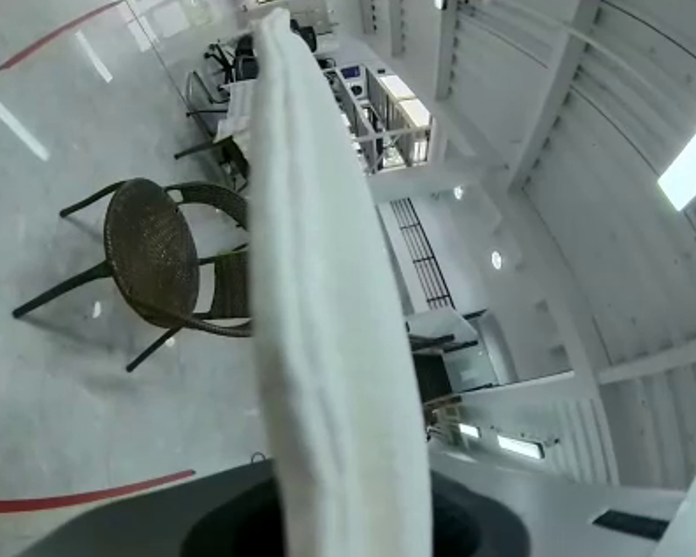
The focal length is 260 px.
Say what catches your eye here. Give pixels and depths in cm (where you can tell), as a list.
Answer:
- cushion (322, 376)
- chair (160, 260): 59.4 cm

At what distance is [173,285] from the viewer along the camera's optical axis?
624 mm

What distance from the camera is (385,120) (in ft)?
9.76

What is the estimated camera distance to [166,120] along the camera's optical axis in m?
1.28

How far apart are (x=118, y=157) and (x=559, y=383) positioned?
338.5 centimetres

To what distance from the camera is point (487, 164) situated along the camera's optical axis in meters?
2.50

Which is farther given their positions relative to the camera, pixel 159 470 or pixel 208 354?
pixel 208 354

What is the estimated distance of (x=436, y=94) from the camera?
3078 mm

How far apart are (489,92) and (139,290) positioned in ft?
10.83

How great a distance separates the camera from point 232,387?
136.4cm

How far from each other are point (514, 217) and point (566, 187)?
540 mm

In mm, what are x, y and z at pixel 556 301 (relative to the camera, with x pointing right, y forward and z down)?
(1701, 1847, 147)

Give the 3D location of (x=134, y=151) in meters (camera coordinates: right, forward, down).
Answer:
(-0.962, 0.974, -0.606)

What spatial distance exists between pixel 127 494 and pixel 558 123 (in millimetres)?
3168

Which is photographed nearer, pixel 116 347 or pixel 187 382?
pixel 116 347

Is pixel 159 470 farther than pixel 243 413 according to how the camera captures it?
No

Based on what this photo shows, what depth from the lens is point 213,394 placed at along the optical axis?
3.815 feet

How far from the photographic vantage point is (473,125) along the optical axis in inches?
111.19
